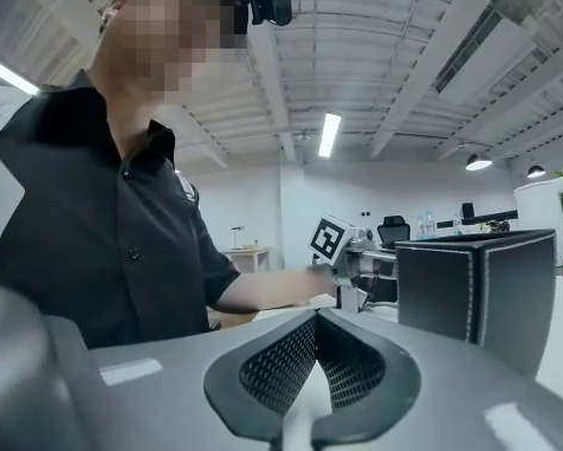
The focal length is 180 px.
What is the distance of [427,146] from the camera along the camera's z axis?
2.867 m

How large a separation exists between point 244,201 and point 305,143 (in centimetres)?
171.3

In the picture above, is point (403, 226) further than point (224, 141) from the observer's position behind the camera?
No

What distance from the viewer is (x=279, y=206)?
11.585ft

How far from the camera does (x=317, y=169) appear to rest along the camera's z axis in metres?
3.438

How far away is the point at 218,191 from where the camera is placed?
3.791 m

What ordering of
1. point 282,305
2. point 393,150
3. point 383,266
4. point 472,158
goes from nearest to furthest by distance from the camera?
point 383,266 → point 282,305 → point 472,158 → point 393,150

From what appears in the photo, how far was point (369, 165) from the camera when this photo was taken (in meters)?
3.220

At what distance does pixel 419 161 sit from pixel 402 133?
2.796 ft

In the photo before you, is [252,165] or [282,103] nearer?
[282,103]

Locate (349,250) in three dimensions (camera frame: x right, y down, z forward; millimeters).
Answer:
(102, 38, 254)

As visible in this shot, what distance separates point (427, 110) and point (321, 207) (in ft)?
8.405

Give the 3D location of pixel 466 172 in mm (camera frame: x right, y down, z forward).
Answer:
(4145, -1240, 2631)

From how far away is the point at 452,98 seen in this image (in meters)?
1.380

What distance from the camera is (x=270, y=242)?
351.7 centimetres

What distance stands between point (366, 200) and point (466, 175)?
263.2cm

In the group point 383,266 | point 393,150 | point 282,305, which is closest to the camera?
point 383,266

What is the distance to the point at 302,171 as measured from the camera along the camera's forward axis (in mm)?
3420

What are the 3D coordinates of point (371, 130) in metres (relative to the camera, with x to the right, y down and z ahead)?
(1.505, -1.653, 2.581)

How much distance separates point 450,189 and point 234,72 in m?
4.452

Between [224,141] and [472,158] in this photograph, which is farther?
[224,141]

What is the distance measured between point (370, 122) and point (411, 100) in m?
0.921

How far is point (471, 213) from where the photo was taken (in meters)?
1.826
